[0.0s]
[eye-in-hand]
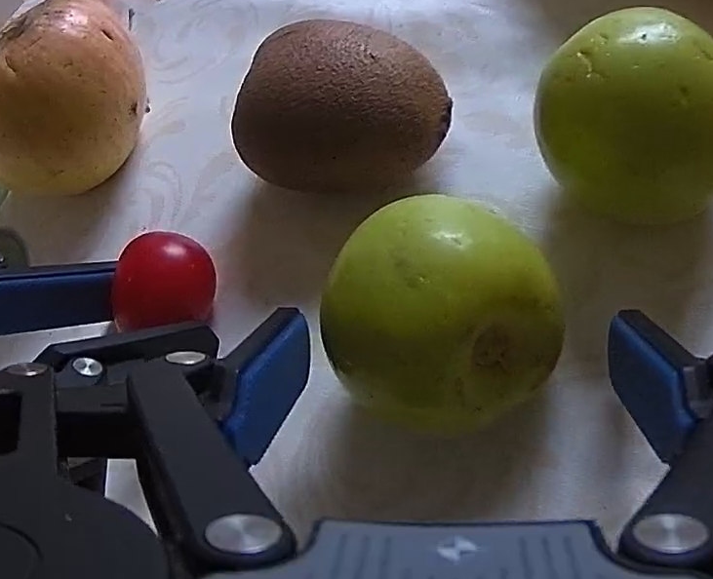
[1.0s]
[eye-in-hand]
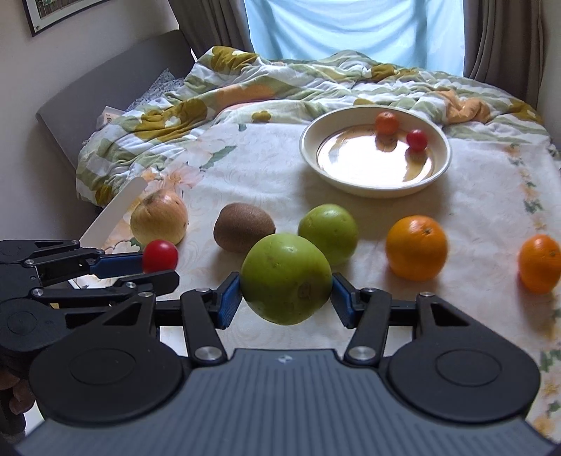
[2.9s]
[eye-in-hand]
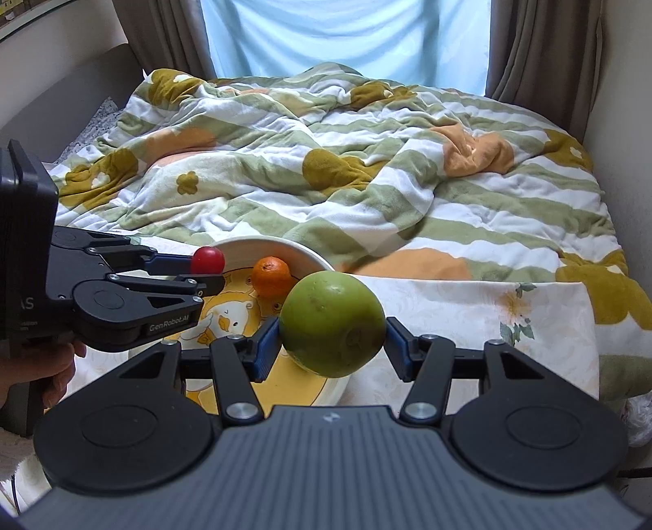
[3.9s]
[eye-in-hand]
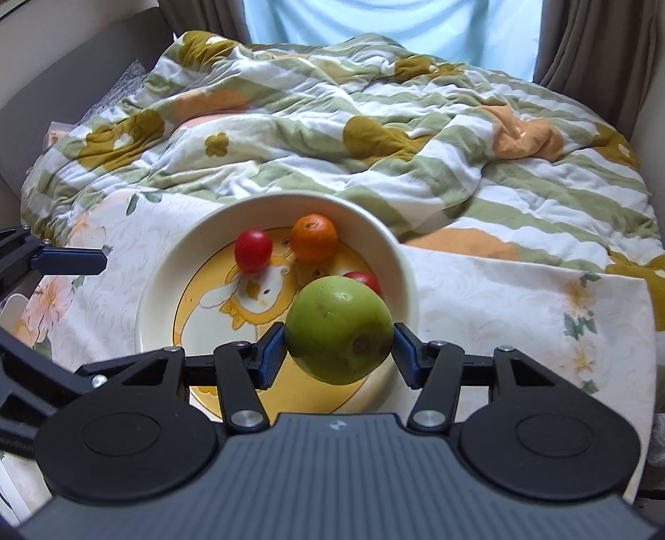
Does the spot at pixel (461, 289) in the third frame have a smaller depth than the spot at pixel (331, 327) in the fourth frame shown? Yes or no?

No

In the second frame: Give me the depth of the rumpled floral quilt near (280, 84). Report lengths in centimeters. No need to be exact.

89

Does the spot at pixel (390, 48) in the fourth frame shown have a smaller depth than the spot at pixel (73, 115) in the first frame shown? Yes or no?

No

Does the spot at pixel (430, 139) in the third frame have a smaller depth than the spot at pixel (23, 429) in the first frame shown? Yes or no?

No

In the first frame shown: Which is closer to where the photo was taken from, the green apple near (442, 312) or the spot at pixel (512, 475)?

green apple near (442, 312)

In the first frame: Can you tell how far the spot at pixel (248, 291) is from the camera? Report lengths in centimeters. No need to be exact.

20

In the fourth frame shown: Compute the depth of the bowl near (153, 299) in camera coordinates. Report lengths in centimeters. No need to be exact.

20

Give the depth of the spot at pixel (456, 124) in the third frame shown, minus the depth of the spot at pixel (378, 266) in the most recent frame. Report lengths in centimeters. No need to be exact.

49

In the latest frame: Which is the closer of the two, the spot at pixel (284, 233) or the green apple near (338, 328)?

green apple near (338, 328)

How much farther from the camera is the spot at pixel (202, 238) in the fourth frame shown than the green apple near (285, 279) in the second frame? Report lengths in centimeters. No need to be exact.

12

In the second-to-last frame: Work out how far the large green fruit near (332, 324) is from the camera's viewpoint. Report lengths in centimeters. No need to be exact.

11

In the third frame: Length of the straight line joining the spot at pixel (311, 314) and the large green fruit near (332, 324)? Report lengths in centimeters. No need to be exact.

1

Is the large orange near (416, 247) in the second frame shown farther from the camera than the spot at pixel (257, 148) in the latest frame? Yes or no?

No

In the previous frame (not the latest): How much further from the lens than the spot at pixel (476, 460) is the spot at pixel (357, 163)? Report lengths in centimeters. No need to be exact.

63

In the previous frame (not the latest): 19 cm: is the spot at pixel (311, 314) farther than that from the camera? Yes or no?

No

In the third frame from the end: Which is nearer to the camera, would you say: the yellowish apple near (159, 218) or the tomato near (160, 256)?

tomato

